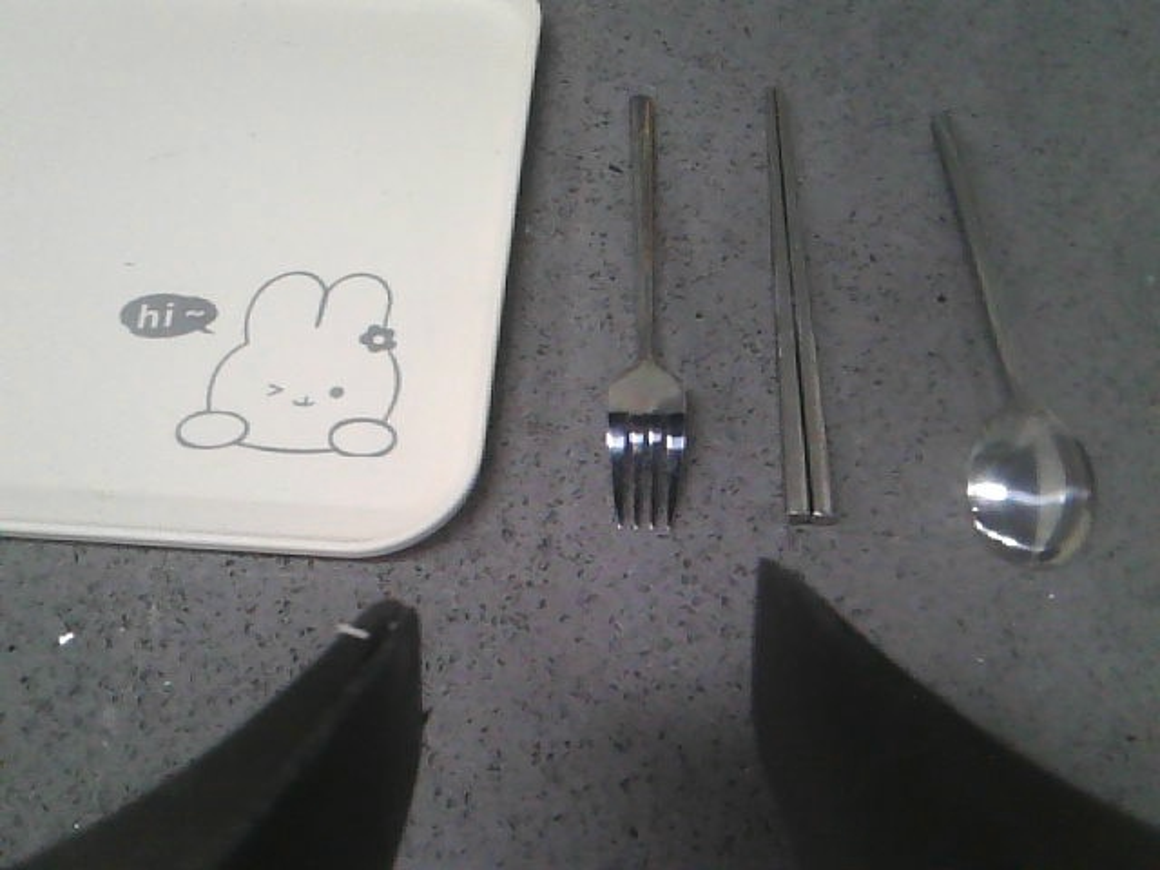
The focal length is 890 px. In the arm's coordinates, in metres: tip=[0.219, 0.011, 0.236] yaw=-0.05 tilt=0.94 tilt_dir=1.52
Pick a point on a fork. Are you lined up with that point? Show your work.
Fork: at (646, 397)
Going straight down, the gripper lands at: (601, 822)
Offset right in the picture ~ 0.017 m
Offset up in the picture ~ 0.117 m
Picture right, in the arm's axes = (cos(yaw), sin(yaw)) = (cos(-0.05), sin(-0.05)) = (0.999, -0.050)
Picture up, in the arm's axes = (-sin(yaw), cos(yaw)) = (0.050, 0.999)
Move = offset right * picture right + offset up * picture up = 0.017 * (0.999, -0.050) + 0.117 * (0.050, 0.999) = (0.023, 0.116) m
New position = tip + move = (0.219, 0.011) + (0.023, 0.116) = (0.242, 0.127) m
Length of the move = sqrt(0.023**2 + 0.116**2) = 0.118 m
Lined up (within 0.02 m)? 0.118 >= 0.02, so no
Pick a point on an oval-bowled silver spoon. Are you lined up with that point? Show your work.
Oval-bowled silver spoon: at (1028, 470)
Going straight down, the gripper lands at: (601, 822)
Offset right in the picture ~ 0.131 m
Offset up in the picture ~ 0.095 m
Picture right, in the arm's axes = (cos(yaw), sin(yaw)) = (cos(-0.05), sin(-0.05)) = (0.999, -0.050)
Picture up, in the arm's axes = (-sin(yaw), cos(yaw)) = (0.050, 0.999)
Move = offset right * picture right + offset up * picture up = 0.131 * (0.999, -0.050) + 0.095 * (0.050, 0.999) = (0.136, 0.088) m
New position = tip + move = (0.219, 0.011) + (0.136, 0.088) = (0.355, 0.099) m
Length of the move = sqrt(0.136**2 + 0.088**2) = 0.162 m
Lined up (within 0.02 m)? 0.162 >= 0.02, so no
